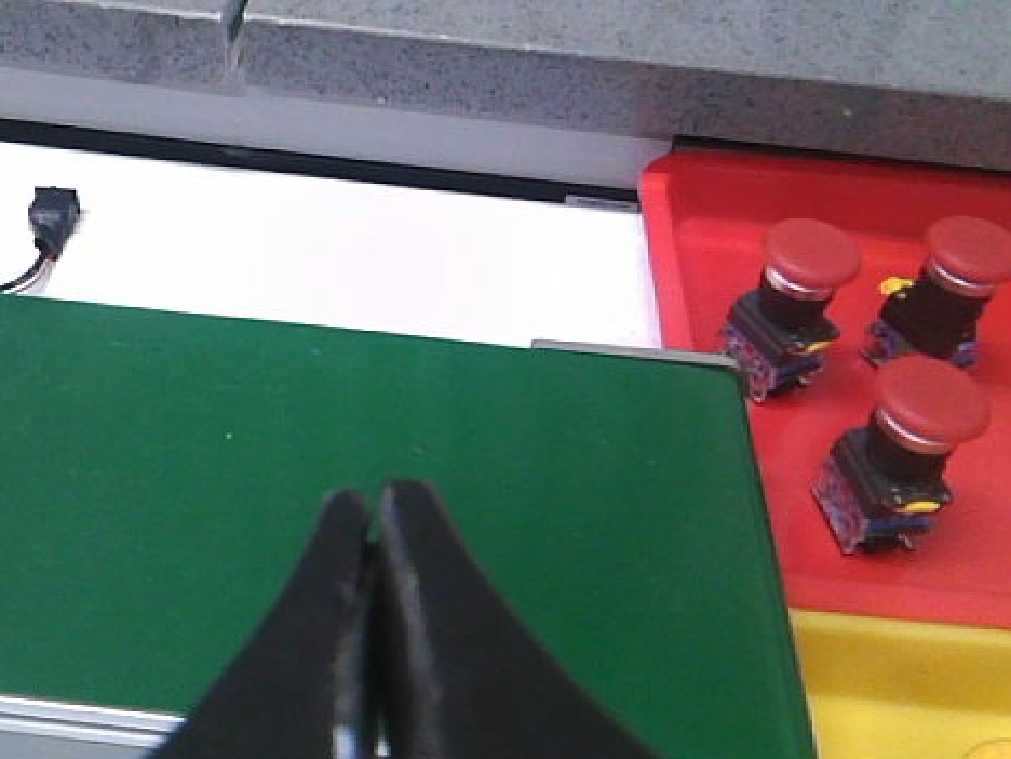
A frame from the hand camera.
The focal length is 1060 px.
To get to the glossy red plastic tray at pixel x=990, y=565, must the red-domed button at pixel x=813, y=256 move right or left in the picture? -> right
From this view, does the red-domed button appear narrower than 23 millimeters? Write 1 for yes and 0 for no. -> 0
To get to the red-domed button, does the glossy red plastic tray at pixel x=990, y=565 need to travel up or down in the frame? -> up
